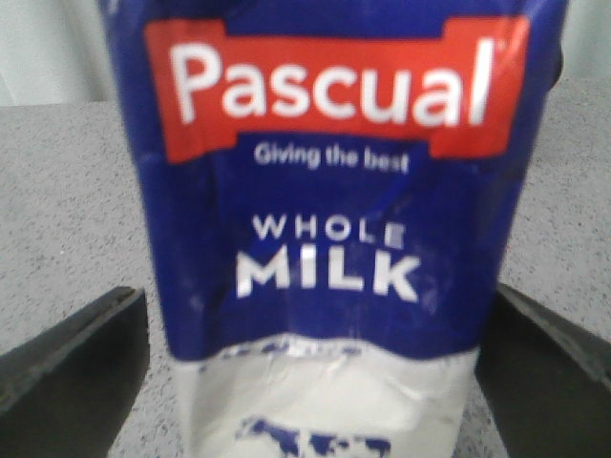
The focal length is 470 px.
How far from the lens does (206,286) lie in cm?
9.2

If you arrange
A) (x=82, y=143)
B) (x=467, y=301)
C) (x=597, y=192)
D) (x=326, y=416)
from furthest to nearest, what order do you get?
(x=82, y=143) → (x=597, y=192) → (x=326, y=416) → (x=467, y=301)

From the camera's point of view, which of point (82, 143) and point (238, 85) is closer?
point (238, 85)

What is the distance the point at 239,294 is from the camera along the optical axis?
0.094 meters

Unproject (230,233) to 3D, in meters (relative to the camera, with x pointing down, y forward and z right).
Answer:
(0.005, 0.086, -0.014)

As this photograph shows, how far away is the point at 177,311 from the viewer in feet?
0.315

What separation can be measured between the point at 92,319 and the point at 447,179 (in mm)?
66

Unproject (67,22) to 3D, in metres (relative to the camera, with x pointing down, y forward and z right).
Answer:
(-0.184, 0.469, -0.237)

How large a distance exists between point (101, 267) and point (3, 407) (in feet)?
0.806

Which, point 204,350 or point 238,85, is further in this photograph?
point 204,350

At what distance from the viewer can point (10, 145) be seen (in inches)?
16.71

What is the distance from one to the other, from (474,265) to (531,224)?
254mm

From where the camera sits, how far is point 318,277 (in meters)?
0.092

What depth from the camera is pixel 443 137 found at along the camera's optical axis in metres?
0.075

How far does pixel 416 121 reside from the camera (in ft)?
0.242

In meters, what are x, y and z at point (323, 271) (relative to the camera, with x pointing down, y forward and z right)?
(0.012, 0.091, 0.003)

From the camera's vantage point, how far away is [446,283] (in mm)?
91

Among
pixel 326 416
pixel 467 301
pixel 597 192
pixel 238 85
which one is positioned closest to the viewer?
pixel 238 85

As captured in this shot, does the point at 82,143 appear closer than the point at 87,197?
No

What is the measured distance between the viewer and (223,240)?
8.7 centimetres

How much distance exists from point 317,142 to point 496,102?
2.8 centimetres
